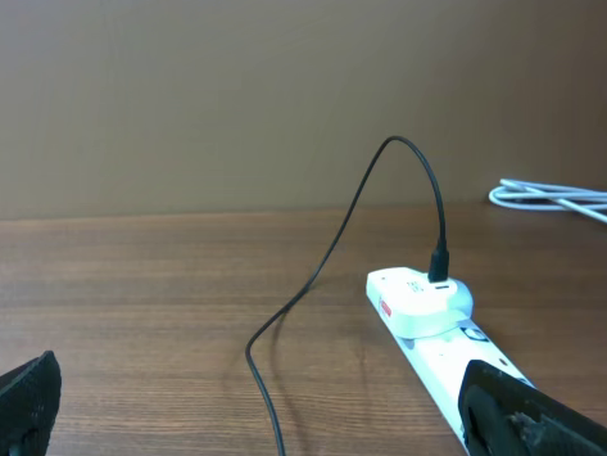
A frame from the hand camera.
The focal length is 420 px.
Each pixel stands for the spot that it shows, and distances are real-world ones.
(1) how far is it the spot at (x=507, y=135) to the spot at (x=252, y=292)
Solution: My estimate is 41.8 centimetres.
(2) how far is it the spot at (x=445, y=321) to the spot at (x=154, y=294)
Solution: My estimate is 28.8 centimetres.
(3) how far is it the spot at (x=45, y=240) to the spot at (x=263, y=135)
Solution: My estimate is 34.0 centimetres.
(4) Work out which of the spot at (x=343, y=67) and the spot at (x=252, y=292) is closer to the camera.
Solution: Should be the spot at (x=252, y=292).
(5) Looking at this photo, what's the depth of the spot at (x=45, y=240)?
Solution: The depth is 54.8 centimetres.
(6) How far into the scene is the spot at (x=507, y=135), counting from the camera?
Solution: Roughly 60.0 centimetres from the viewpoint.
